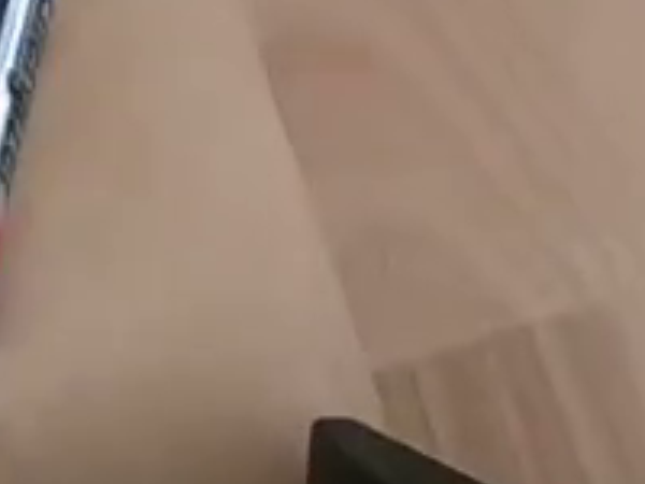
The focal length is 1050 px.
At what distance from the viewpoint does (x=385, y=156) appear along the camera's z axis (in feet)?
0.39

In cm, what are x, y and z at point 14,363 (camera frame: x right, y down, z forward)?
(-3.3, 1.3, 10.7)

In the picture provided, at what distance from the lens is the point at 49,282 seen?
0.11 meters

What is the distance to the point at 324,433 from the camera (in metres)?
0.11

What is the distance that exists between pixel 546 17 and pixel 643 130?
16 millimetres

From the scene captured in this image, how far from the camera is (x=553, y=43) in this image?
0.12m

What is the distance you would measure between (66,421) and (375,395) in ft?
0.11

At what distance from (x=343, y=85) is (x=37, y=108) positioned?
34mm

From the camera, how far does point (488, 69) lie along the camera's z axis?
12.3cm

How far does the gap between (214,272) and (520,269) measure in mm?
33

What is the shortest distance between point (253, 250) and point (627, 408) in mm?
42

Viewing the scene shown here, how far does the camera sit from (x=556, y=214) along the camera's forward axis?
121mm

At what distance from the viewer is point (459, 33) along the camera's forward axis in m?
0.12

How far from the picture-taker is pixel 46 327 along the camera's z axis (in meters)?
0.11

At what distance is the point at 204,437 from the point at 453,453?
2.6 centimetres

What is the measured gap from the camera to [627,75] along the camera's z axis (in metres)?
0.13

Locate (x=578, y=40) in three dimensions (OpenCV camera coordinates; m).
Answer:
(0.027, -0.022, 0.126)

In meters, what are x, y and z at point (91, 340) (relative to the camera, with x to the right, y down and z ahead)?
(-0.024, 0.010, 0.109)
